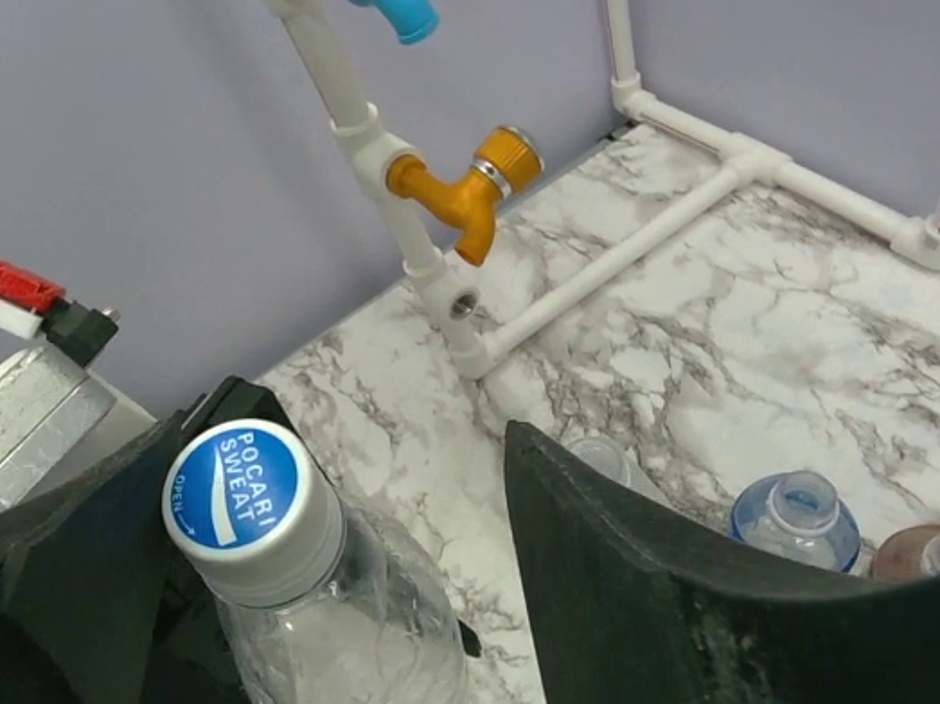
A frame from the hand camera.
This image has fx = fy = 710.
After an up-down flip of the picture, where would the orange tap sit relative to the small bottle located at 910,557: left or right?

left

If a divider were set up midway between the orange tap and the small bottle located at 910,557, which compartment would the small bottle located at 910,557 end up in, from the camera's view: right or left?

right

If the items were listed from top to bottom as they appear in the image, would the small bottle located at 910,557 come after the orange tap?

yes

